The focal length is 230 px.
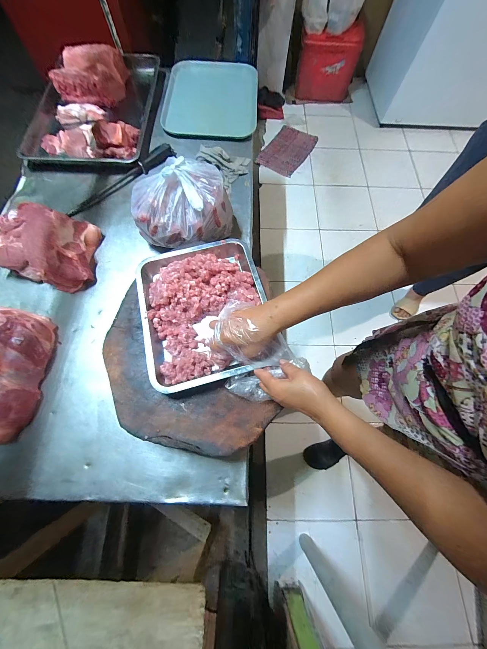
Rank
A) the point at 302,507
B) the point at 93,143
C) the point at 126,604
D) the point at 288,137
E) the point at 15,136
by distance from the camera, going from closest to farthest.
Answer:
1. the point at 126,604
2. the point at 93,143
3. the point at 302,507
4. the point at 15,136
5. the point at 288,137

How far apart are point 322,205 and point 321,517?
1802 mm

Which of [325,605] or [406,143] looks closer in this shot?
[325,605]

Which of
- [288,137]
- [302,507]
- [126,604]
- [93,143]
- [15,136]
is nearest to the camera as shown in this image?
[126,604]

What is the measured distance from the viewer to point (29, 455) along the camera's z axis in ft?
1.62

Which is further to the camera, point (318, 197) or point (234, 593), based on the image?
point (318, 197)

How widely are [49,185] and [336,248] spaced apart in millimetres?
1416

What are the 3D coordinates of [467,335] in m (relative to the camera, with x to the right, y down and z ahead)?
(0.218, 0.011, 0.225)

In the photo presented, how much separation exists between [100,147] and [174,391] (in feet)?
2.75

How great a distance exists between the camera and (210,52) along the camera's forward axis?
161.0cm

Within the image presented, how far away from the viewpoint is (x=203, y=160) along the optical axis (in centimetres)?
75.3

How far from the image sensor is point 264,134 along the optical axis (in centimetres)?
185.2

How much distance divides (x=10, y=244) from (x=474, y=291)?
931 mm

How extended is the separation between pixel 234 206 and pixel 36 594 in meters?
0.92

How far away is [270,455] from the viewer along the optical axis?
1.07m

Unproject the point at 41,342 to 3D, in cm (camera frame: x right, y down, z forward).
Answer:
(-49.1, 4.5, 56.2)

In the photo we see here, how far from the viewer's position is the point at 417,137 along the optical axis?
1.87 meters

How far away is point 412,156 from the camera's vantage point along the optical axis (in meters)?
1.81

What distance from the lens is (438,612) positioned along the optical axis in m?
0.89

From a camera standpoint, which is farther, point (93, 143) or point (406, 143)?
point (406, 143)

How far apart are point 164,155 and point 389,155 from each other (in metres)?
1.91

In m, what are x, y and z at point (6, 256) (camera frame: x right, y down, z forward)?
(-0.597, -0.171, 0.582)

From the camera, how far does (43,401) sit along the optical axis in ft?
1.75
